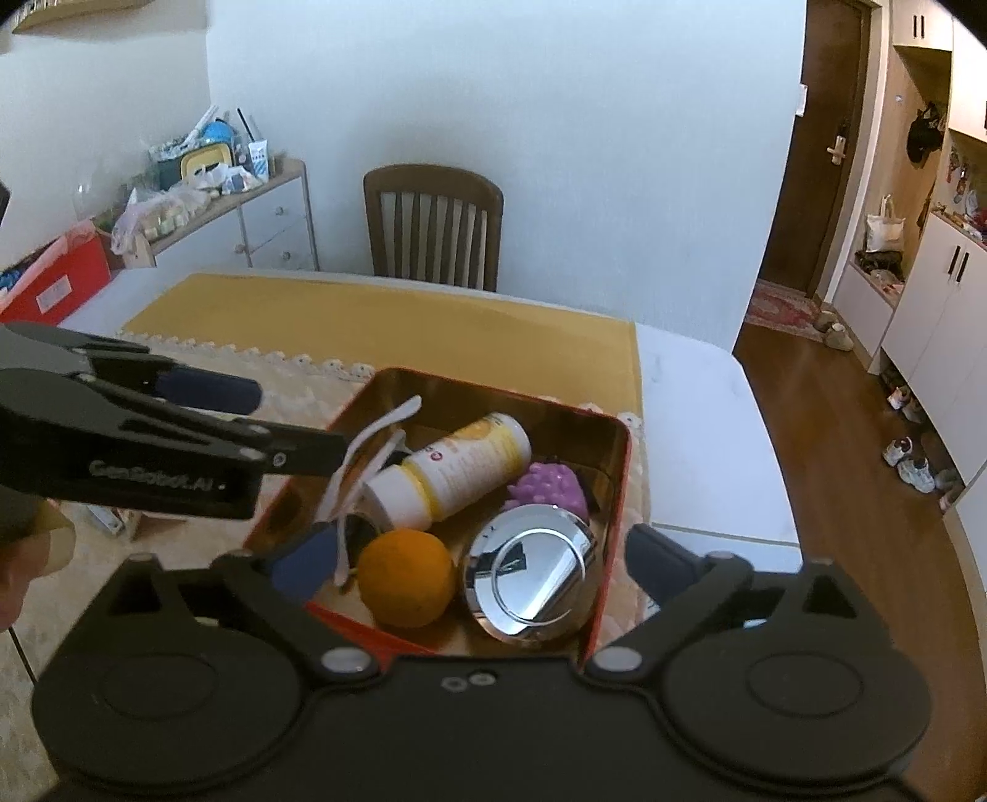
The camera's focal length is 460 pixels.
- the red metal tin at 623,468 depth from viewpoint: 264 millimetres
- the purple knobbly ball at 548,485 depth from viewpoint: 264 millimetres
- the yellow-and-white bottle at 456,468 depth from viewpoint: 276 millimetres
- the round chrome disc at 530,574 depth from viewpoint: 225 millimetres
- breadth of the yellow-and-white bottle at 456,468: 45 millimetres
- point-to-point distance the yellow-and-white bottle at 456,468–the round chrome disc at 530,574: 81 millimetres
